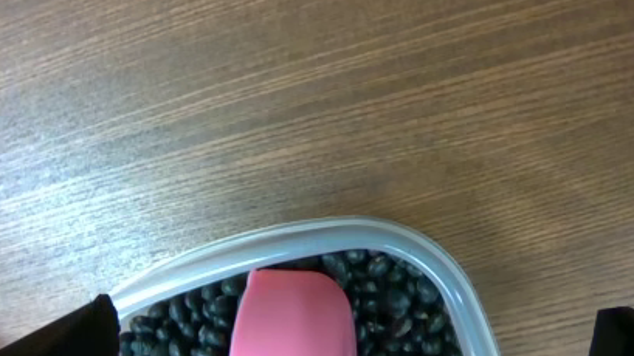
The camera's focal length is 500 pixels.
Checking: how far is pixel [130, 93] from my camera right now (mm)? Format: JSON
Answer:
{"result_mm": 269}
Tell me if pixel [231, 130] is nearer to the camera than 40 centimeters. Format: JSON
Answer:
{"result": true}
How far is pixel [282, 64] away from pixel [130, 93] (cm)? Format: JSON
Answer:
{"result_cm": 8.3}
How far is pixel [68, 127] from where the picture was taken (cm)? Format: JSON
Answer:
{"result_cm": 27.9}
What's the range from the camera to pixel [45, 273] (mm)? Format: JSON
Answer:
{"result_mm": 288}
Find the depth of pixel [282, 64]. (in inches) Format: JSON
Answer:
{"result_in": 9.8}
